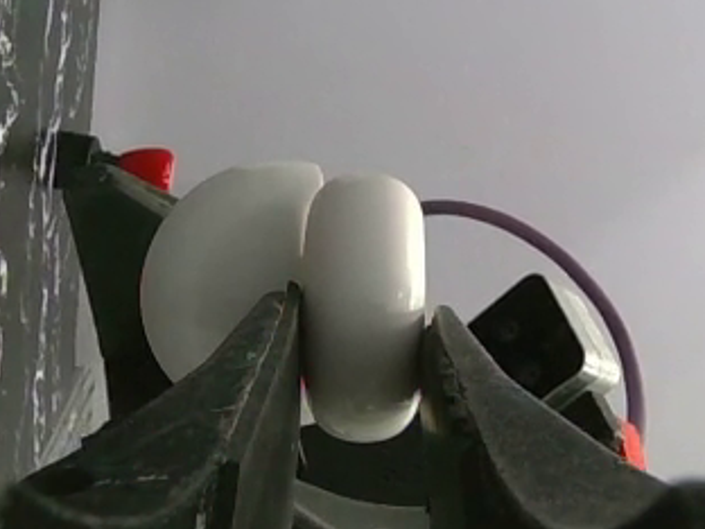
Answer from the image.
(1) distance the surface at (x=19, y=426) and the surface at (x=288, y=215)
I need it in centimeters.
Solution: 51.1 cm
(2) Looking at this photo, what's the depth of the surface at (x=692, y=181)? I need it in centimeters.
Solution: 77.6 cm
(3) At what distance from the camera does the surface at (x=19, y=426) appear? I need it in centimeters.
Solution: 60.4 cm
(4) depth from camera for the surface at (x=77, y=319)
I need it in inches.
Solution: 29.8 in
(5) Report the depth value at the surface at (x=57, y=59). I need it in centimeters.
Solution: 56.3 cm
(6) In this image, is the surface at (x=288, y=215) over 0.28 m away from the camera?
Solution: nope
